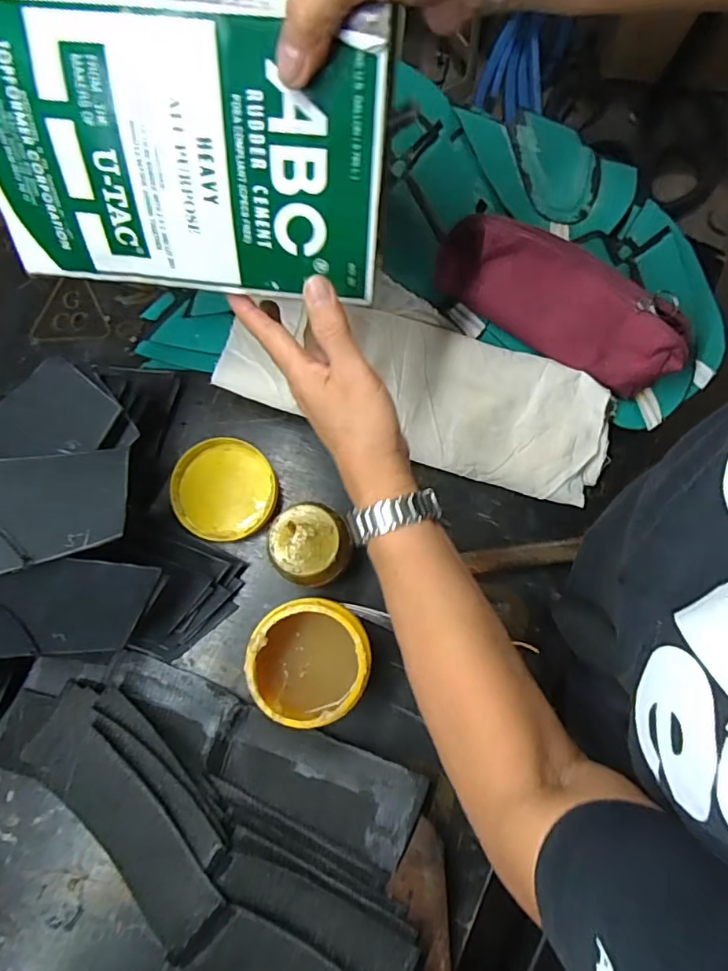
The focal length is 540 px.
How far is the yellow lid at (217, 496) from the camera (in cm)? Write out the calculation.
Opposite edges: (168, 489), (279, 489)
Real span ≈ 10.3 cm
Apparent span = 279 − 168 = 111 px
Depth = focal length × real span ÷ apparent span = 540 × 10.3 ÷ 111 = 50.1 cm
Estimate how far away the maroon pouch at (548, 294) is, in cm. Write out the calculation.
Opposite edges: (452, 228), (682, 370)
Real span ≈ 23.5 cm
Apparent span = √((682 − 452)² + (370 − 228)²) = 270 px
Depth = focal length × real span ÷ apparent span = 540 × 23.5 ÷ 270 = 47.0 cm
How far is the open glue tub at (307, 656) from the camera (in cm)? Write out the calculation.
Opposite edges: (307, 597), (307, 730)
Real span ≈ 10.7 cm
Apparent span = 730 − 597 = 133 px
Depth = focal length × real span ÷ apparent span = 540 × 10.7 ÷ 133 = 43.4 cm
